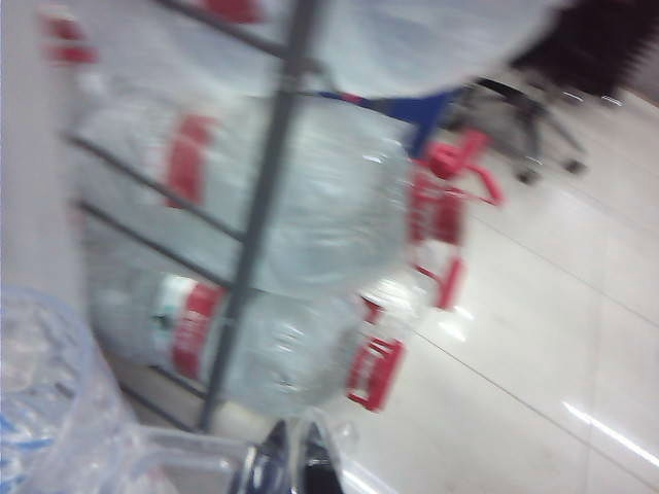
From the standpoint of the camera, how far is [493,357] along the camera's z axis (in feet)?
3.820

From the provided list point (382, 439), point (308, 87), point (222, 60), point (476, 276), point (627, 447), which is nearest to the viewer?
point (308, 87)

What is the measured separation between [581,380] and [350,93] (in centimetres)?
110.3

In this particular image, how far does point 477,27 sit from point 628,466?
1.142 meters

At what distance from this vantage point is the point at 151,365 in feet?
2.536

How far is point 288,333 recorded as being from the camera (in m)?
0.683

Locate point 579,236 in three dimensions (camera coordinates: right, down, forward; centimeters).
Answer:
(86.2, -4.4, 168.2)

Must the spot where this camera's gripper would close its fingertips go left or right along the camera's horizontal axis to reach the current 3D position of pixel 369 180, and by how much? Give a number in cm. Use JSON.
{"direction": "right", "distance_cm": 4.1}

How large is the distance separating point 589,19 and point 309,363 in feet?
5.062

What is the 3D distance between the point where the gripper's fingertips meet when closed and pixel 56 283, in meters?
0.234

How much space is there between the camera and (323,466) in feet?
0.266

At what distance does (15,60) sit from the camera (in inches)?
7.00

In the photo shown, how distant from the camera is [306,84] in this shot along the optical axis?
337 mm

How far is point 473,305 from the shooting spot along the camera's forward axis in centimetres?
127.0

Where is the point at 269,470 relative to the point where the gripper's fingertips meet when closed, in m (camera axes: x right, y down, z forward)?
(-0.003, 0.001, -0.013)

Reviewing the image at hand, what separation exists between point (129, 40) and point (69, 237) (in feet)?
0.755

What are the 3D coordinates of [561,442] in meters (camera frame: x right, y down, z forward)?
(0.500, 0.434, 1.052)

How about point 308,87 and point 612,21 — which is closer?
point 308,87

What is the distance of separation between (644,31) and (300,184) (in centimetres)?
160.4

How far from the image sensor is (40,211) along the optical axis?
0.761ft

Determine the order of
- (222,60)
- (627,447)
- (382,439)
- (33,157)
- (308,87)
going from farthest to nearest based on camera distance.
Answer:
(627,447) > (382,439) > (222,60) > (308,87) > (33,157)

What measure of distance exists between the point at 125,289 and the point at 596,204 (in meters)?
1.800

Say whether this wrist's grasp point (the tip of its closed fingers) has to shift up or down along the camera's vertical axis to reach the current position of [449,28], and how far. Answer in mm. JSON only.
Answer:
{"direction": "up", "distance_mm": 185}

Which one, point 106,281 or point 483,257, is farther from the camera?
point 483,257

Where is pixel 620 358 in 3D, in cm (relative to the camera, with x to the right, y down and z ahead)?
(78.5, 30.7, 130.7)

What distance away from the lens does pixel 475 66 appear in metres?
0.340
